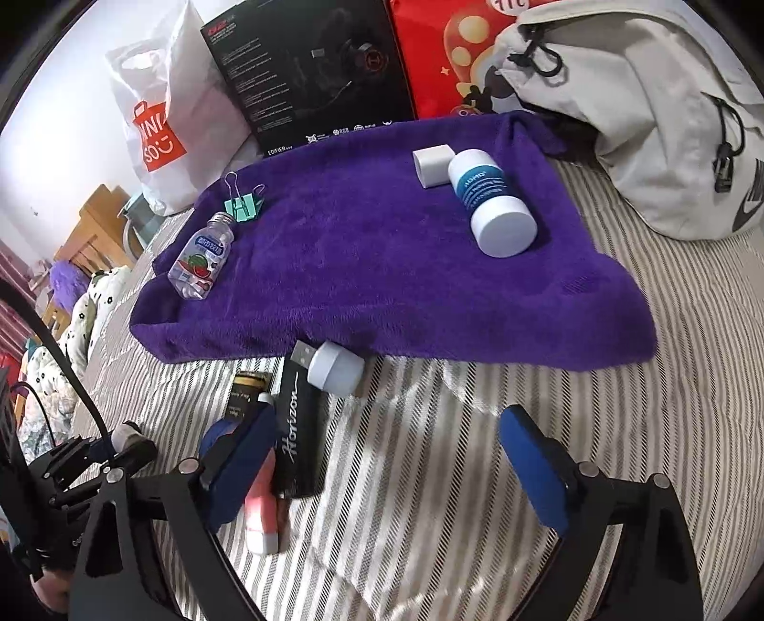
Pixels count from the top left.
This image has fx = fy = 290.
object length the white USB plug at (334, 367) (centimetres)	3.7
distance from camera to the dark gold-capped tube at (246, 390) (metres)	0.155
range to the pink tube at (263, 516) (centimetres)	11.2
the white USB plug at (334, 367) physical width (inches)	0.9
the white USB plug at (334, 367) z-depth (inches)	5.2
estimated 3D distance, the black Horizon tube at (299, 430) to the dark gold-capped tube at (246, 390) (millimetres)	47
